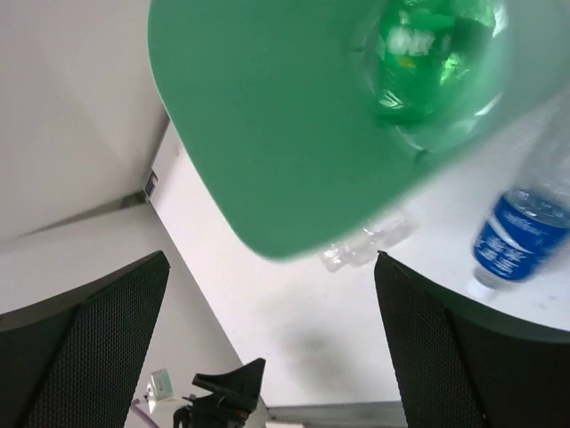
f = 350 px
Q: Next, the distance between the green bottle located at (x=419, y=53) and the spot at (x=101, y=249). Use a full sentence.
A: In the real scene, the green bottle located at (x=419, y=53) and the spot at (x=101, y=249) are separated by 91.5 centimeters, point to point.
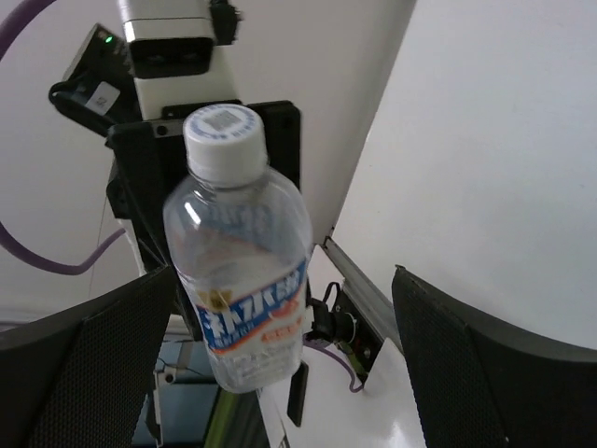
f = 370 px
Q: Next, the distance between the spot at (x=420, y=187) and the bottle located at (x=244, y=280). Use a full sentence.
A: In the real scene, the spot at (x=420, y=187) and the bottle located at (x=244, y=280) are separated by 58.9 centimeters, point to point.
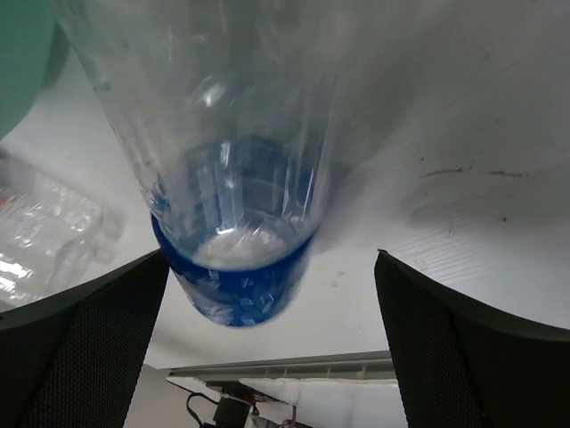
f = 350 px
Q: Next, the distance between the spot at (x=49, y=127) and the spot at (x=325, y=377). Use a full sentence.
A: In the real scene, the spot at (x=49, y=127) and the spot at (x=325, y=377) are separated by 39.2 centimeters, point to point.
